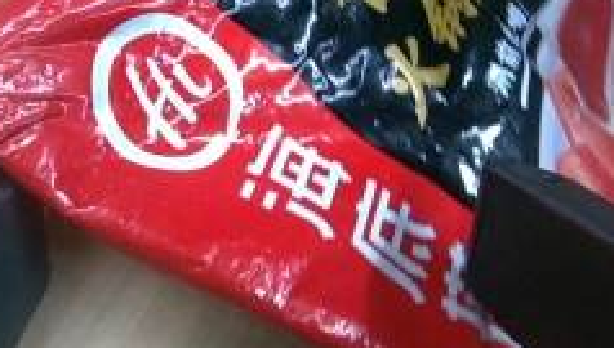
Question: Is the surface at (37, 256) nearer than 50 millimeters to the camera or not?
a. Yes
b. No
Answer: b

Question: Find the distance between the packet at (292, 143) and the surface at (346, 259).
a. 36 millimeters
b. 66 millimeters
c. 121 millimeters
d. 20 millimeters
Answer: d

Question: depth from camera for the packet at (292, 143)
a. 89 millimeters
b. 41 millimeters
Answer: a

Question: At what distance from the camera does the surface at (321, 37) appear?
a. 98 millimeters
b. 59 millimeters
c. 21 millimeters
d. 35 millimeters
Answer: a

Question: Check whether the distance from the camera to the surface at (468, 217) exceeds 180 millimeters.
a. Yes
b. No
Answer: b

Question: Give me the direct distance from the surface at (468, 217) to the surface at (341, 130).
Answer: 28 millimeters

